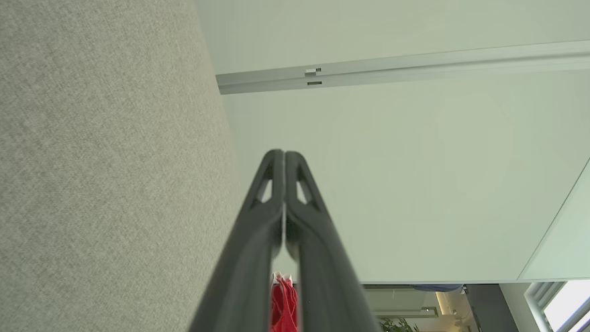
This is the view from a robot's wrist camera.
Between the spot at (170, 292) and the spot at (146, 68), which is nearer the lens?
the spot at (146, 68)
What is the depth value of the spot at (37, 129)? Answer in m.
roughly 0.130 m
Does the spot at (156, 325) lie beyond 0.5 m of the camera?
no
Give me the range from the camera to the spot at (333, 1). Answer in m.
roughly 0.622 m
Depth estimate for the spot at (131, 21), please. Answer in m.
roughly 0.191 m
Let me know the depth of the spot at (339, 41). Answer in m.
roughly 0.678 m
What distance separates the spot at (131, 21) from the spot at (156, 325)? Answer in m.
roughly 0.203 m
